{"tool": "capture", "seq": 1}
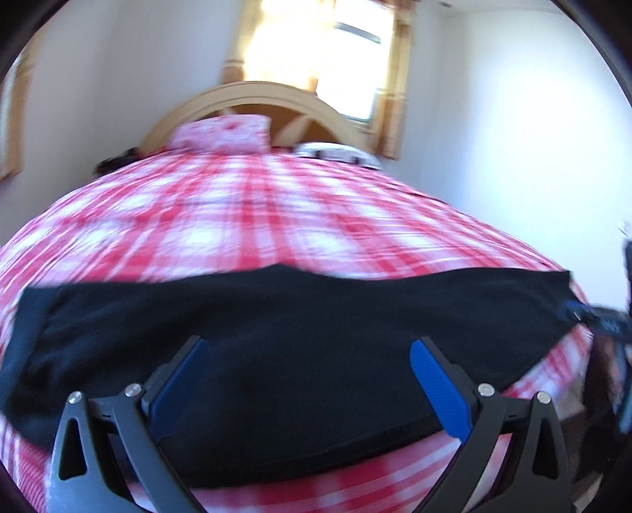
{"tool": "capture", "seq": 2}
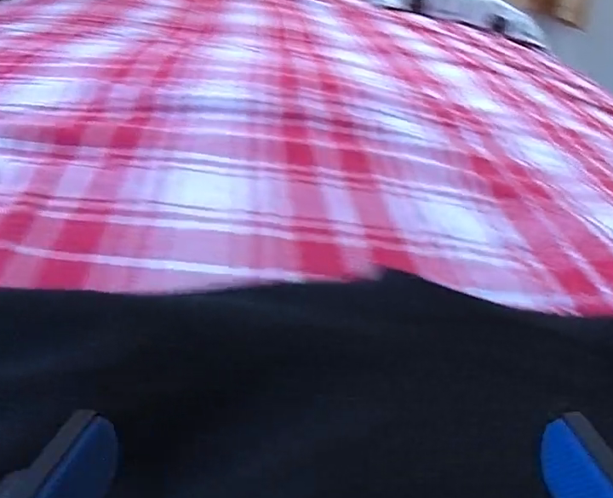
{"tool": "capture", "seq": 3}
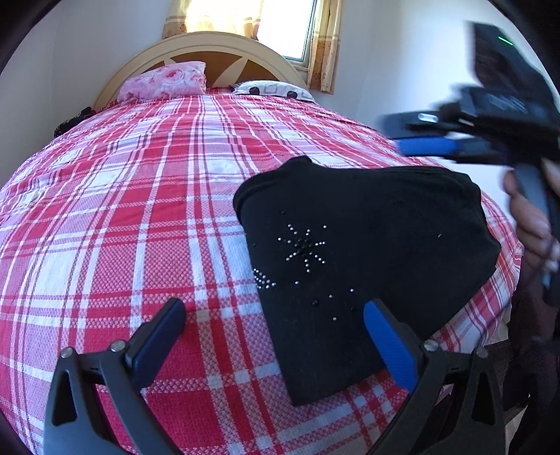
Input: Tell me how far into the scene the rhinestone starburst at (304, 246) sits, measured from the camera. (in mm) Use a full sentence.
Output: In camera coordinates, the rhinestone starburst at (304, 246) has a depth of 132 mm.
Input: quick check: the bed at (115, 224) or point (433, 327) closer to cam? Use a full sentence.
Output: Of the bed at (115, 224) and point (433, 327), the one in front from the camera's view is point (433, 327).
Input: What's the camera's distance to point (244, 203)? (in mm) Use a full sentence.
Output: Judging by eye, point (244, 203) is 166 mm from the camera.
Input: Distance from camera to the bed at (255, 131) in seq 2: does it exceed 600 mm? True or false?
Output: false
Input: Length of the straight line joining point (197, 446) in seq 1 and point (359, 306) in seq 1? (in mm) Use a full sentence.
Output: Going straight from point (197, 446) in seq 1 to point (359, 306) in seq 1 covers 153 mm.
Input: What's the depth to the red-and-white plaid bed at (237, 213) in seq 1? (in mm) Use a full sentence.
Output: The red-and-white plaid bed at (237, 213) in seq 1 appears at a camera distance of 361 mm.
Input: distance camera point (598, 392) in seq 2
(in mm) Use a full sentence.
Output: Along the camera's viewing axis, point (598, 392) in seq 2 is 194 mm out.
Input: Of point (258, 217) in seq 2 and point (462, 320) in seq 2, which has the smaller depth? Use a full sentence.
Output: Of the two, point (258, 217) in seq 2 and point (462, 320) in seq 2, the one nearest the camera is point (462, 320) in seq 2.
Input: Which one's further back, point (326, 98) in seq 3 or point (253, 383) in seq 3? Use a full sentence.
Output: Depth comparison of point (326, 98) in seq 3 and point (253, 383) in seq 3: the farther is point (326, 98) in seq 3.
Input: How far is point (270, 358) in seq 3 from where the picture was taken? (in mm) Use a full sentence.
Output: Point (270, 358) in seq 3 appears at a camera distance of 98 mm.
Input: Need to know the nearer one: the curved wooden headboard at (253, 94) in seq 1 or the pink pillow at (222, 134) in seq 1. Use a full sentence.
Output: Between the pink pillow at (222, 134) in seq 1 and the curved wooden headboard at (253, 94) in seq 1, the nearer to the camera turns out to be the pink pillow.
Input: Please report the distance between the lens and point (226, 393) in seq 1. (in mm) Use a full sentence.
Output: The estimated depth of point (226, 393) in seq 1 from the camera is 108 mm.
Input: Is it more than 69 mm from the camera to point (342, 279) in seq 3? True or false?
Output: true
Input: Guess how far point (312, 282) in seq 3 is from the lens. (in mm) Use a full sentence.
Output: The photo places point (312, 282) in seq 3 at a depth of 120 mm.
